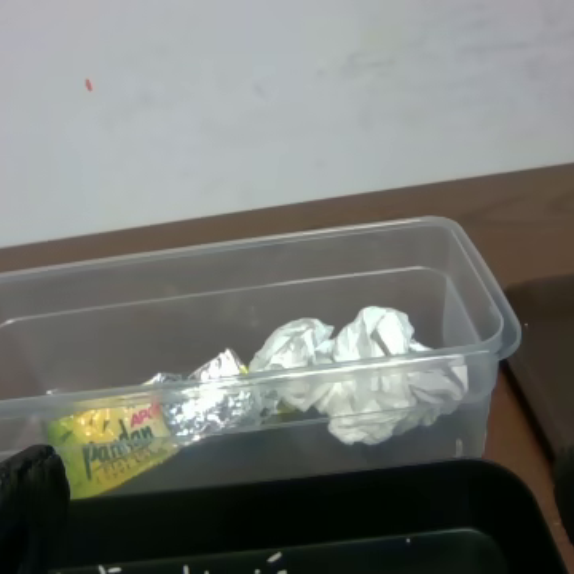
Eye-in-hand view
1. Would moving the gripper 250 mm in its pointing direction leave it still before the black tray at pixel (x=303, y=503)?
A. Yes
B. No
B
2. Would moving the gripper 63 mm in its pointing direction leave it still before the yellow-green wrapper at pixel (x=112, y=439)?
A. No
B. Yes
B
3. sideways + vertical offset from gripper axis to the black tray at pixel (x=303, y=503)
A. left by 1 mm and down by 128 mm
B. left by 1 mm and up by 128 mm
A
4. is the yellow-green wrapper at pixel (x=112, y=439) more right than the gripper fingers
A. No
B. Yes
A
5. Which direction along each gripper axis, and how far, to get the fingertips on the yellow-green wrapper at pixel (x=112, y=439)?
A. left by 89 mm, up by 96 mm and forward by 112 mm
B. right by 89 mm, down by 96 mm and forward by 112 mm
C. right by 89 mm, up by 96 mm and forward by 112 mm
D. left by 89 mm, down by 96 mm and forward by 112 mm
D
